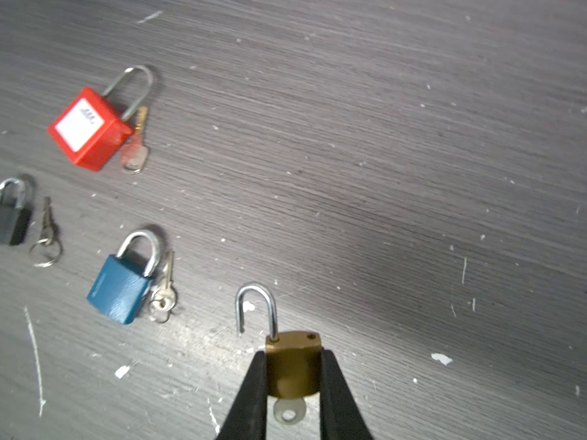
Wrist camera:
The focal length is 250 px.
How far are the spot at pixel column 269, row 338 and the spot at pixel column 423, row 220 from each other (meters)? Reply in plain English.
My estimate is 0.136 metres.
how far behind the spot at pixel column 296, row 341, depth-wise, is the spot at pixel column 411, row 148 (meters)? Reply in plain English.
Estimated 0.091 metres.
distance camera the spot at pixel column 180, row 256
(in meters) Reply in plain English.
0.189 metres, roughly.
